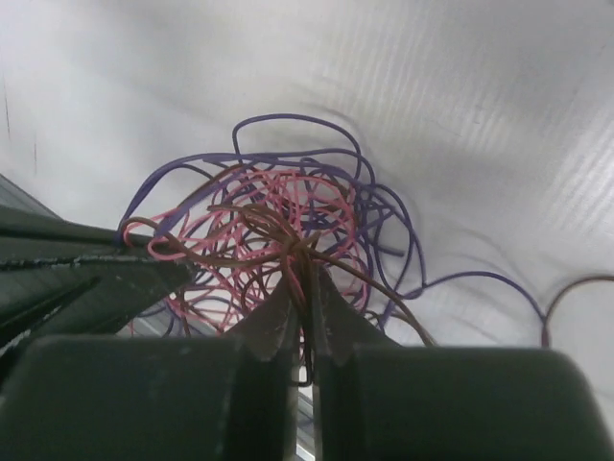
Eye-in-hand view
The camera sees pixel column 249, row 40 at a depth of 7.4 inches.
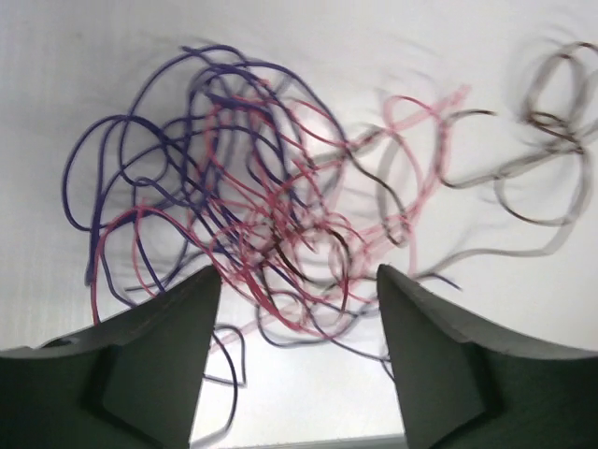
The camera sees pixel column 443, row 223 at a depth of 8.7 inches.
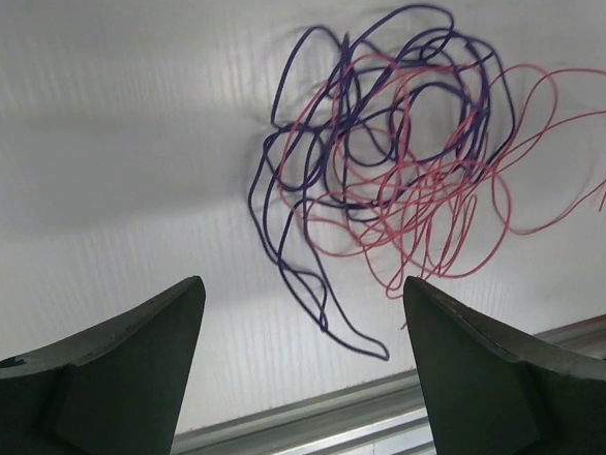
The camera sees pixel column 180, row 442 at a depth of 10.0 inches.
